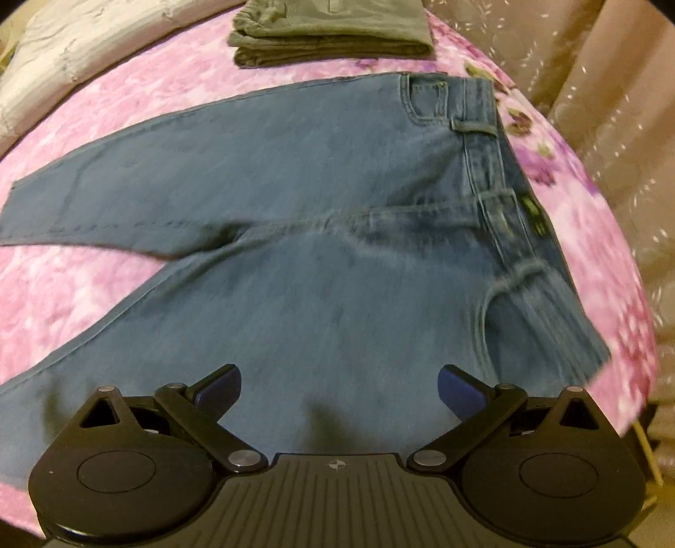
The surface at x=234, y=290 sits 25 centimeters from the camera.
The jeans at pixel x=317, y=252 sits 25 centimeters from the camera.
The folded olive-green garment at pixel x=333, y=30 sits 31 centimeters from the camera.
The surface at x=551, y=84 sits 65 centimeters from the camera.
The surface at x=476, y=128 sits 26 centimeters from the camera.
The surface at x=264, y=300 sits 25 centimeters from the camera.
